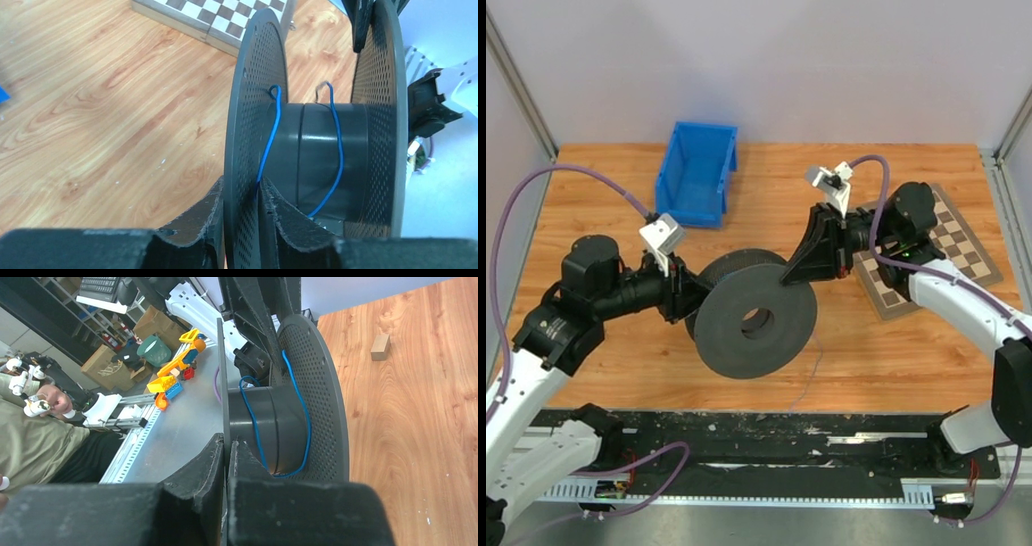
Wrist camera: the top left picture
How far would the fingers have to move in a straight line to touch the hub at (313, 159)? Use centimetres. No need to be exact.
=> 4
